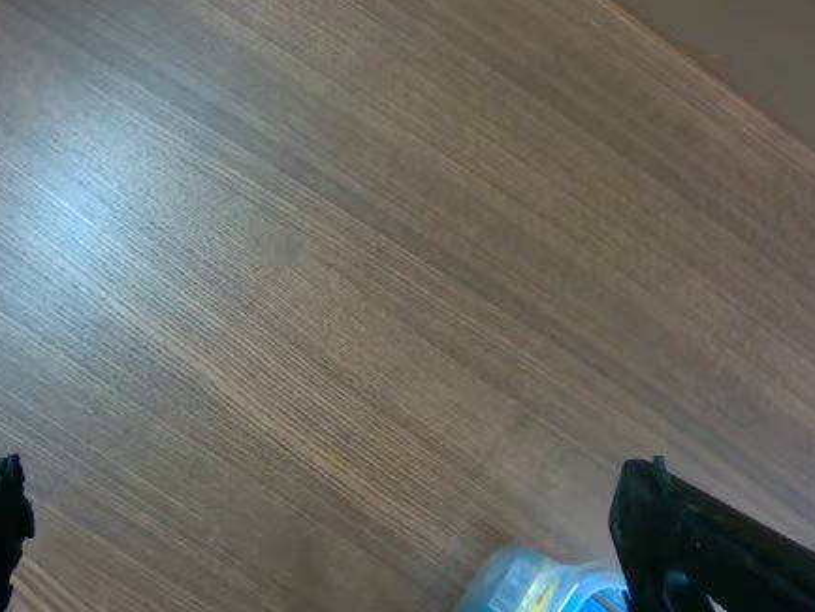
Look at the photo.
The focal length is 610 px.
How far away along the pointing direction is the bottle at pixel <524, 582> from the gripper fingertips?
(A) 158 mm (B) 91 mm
A
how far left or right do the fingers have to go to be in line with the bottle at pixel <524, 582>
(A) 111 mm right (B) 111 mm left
A
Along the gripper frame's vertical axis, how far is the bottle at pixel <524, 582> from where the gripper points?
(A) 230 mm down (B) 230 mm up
A
